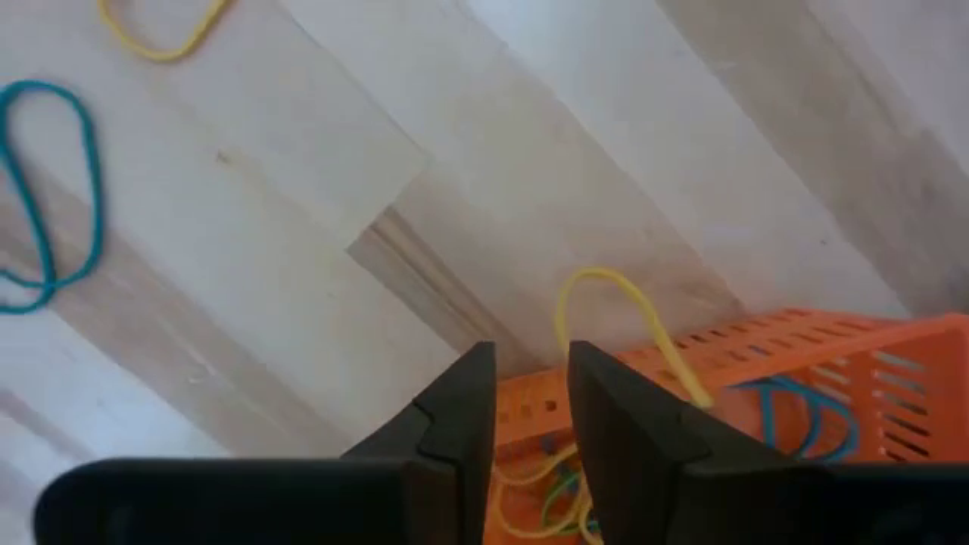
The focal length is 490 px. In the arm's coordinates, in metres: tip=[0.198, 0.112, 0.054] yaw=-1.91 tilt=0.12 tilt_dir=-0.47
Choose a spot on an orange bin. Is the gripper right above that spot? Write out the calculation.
Orange bin: at (883, 364)
Spot straight below the gripper: (513, 280)
Gap right in the picture ~ 0.113 m
Gap up in the picture ~ -0.020 m
Picture right, in the arm's axes = (cos(yaw), sin(yaw)) = (cos(-1.91), sin(-1.91)) = (-0.333, -0.943)
Picture up, in the arm's axes = (-sin(yaw), cos(yaw)) = (0.943, -0.333)
Move = gap right * picture right + gap up * picture up = 0.113 * (-0.333, -0.943) + (-0.020) * (0.943, -0.333) = (-0.056, -0.100) m
Target = tip + move = (0.198, 0.112) + (-0.056, -0.100) = (0.142, 0.012) m
Distance to move = sqrt((-0.056)**2 + (-0.100)**2) = 0.115 m
Lined up (within 0.02 m)? 0.115 >= 0.02, so no
